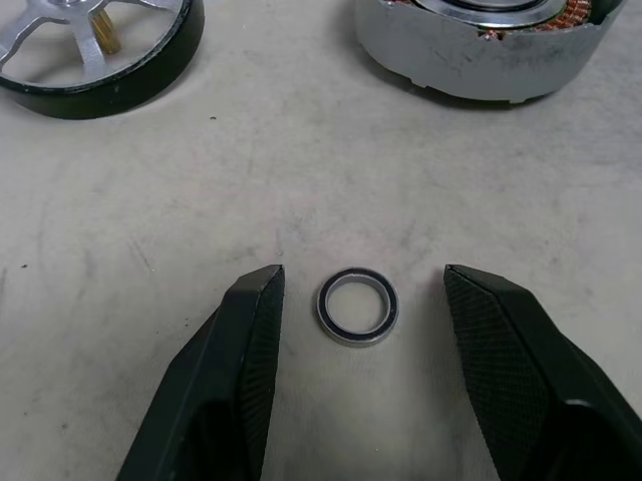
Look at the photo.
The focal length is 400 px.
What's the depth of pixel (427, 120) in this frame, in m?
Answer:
I'd estimate 0.136 metres.
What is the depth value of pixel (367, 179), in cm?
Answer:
12.5 centimetres or so.
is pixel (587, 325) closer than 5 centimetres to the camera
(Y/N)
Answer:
N
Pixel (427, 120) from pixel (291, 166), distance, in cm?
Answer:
Roughly 5.0 centimetres in a straight line.
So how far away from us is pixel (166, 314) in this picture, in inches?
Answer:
4.1 inches or so.
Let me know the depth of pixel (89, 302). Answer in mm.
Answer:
Close to 107 millimetres.
